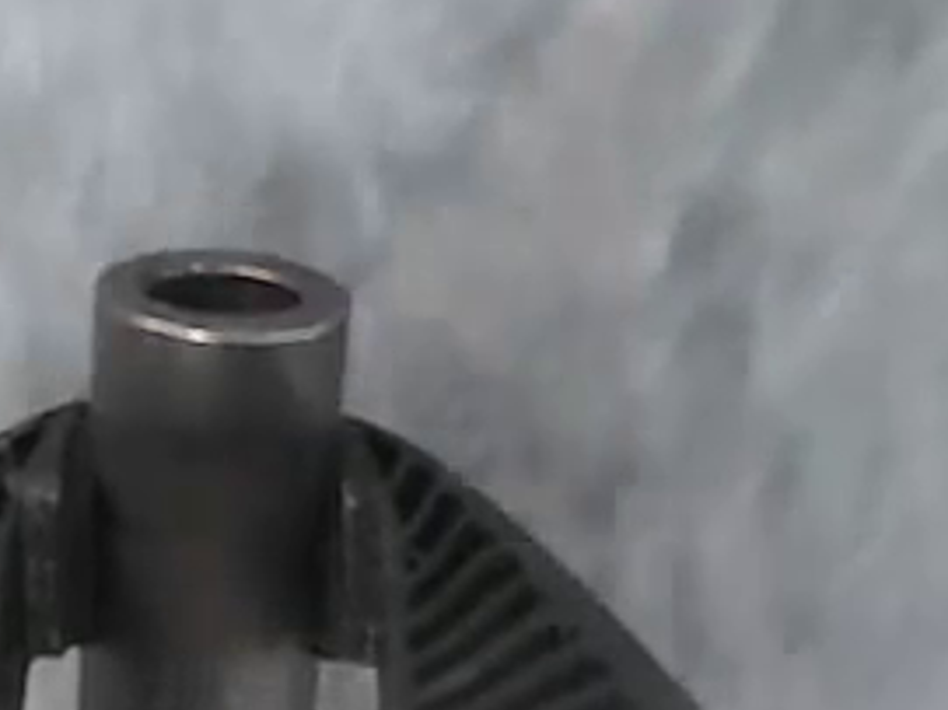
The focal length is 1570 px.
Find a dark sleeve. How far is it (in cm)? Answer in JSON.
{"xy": [211, 501], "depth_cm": 10.8}
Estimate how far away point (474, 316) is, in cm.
13.5
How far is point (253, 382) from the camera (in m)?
0.106
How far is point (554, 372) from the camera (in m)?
0.136
